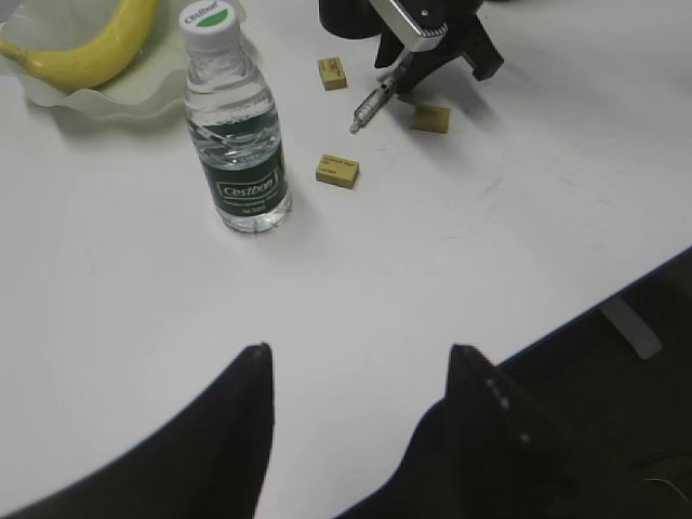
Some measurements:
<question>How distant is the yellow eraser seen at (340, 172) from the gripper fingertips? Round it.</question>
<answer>I'd put it at 33 centimeters.</answer>
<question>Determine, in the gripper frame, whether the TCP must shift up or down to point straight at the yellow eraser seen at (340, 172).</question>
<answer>You'd move down.</answer>
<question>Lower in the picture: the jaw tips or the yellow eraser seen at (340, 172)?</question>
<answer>The jaw tips are lower in the picture.</answer>
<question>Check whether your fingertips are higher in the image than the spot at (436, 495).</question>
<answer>Yes.</answer>
